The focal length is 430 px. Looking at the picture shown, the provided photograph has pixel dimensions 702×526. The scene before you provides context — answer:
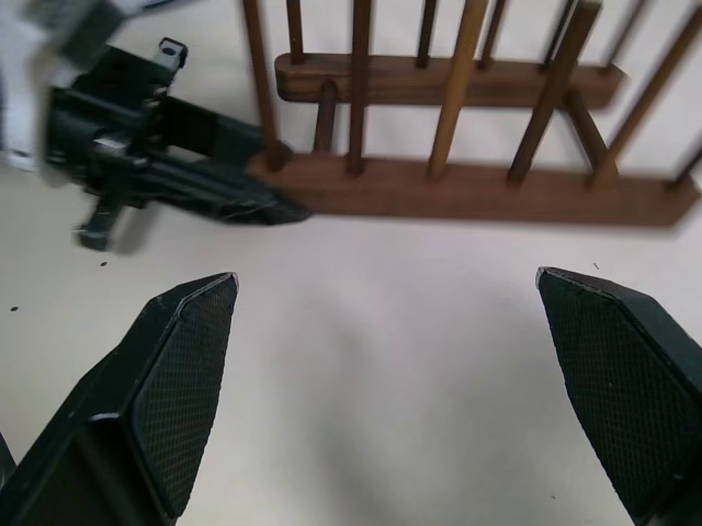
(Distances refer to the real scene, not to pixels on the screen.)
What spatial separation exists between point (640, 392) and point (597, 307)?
1.7 centimetres

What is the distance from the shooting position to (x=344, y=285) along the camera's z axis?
0.189 metres

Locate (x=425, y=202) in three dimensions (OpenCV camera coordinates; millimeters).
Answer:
(37, -28, 201)

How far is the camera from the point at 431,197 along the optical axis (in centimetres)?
19.9

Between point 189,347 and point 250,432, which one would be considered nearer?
point 189,347

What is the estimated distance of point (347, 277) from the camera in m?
0.191

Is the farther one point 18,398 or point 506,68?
point 506,68

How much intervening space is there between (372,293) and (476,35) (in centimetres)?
10.6

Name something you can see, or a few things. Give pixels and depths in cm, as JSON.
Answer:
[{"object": "rack", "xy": [461, 186], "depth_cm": 19.8}]

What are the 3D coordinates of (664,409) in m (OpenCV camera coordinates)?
(0.046, 0.021, 0.062)

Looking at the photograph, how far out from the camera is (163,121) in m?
0.206

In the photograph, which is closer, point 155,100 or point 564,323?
point 564,323

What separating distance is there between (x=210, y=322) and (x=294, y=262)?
111 mm

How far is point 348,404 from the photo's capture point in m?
0.158

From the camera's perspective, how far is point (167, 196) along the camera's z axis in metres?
0.185

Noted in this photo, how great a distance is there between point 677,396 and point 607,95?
262mm

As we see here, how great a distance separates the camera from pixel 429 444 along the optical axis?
0.487 feet

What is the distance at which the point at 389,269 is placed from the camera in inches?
7.65
